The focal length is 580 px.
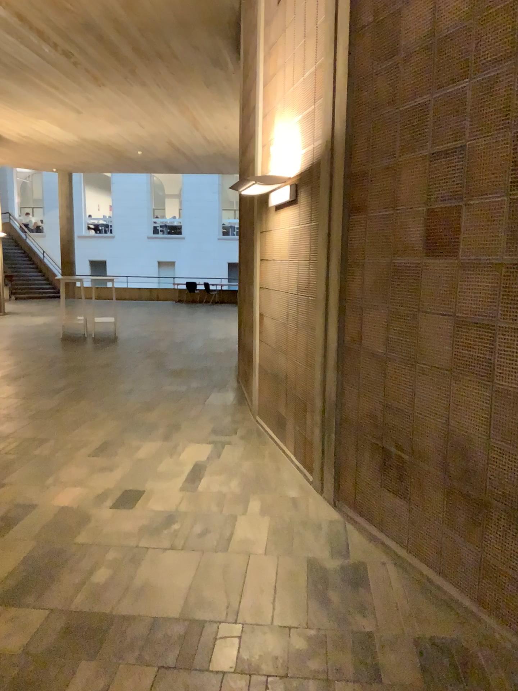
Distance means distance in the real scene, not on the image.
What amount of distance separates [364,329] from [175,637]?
1.85 metres

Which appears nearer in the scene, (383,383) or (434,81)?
(434,81)

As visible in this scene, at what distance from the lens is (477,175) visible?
7.94 feet

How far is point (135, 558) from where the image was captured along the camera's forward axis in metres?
2.99

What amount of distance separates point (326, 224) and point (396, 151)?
845 millimetres

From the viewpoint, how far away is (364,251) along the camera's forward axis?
3.27m

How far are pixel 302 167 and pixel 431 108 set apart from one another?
4.60 feet

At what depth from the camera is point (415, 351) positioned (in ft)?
9.39

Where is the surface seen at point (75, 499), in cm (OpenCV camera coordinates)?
(-118, 100, 370)

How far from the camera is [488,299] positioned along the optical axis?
2391 millimetres

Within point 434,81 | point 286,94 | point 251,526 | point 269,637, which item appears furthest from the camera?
point 286,94

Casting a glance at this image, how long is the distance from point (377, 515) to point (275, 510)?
0.69m

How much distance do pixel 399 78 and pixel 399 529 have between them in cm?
232

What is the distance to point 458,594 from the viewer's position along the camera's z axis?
259 centimetres

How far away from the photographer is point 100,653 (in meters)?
2.28

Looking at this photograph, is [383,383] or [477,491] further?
[383,383]

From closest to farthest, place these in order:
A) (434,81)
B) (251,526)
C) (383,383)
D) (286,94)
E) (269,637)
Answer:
1. (269,637)
2. (434,81)
3. (383,383)
4. (251,526)
5. (286,94)

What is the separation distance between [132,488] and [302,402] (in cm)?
133

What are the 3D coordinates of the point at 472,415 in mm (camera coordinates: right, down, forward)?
(923, 314, 2508)

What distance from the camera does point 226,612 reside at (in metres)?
2.56

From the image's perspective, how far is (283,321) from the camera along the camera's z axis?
15.2 feet

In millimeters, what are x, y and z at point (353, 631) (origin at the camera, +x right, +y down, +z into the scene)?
(396, 1223, 2447)

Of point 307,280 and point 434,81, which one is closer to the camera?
point 434,81
